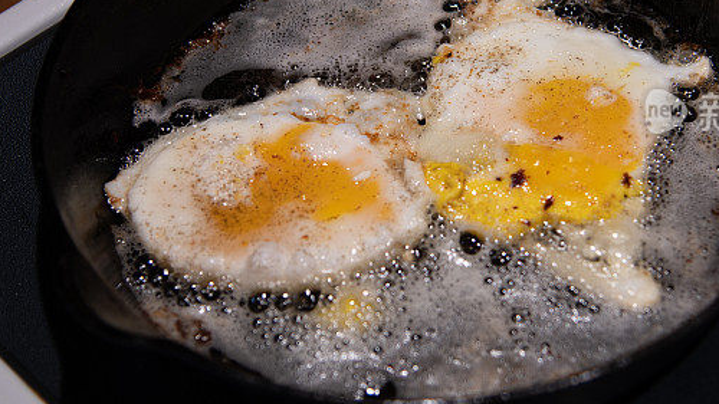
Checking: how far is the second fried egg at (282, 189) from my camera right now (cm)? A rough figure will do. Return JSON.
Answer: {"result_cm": 43}
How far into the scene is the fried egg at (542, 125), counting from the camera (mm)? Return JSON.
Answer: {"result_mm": 442}
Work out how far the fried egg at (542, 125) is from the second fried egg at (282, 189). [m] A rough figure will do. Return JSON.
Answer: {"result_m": 0.09}
